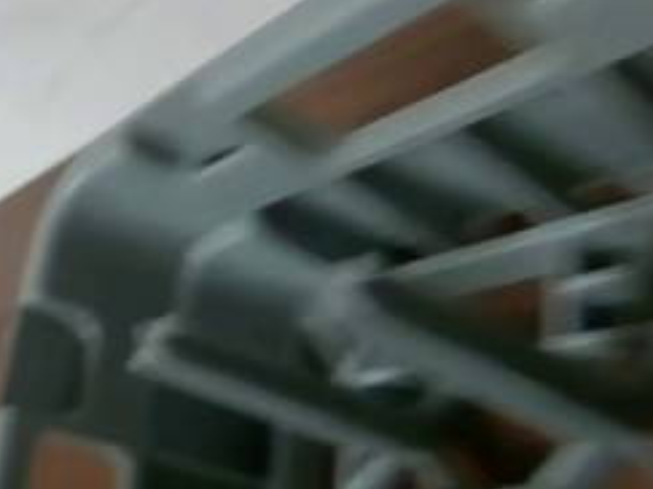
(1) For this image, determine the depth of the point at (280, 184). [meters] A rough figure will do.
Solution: 0.21
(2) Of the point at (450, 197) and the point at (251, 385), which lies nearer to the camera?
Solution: point at (251, 385)
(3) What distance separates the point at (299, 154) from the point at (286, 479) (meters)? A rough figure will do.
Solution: 0.10
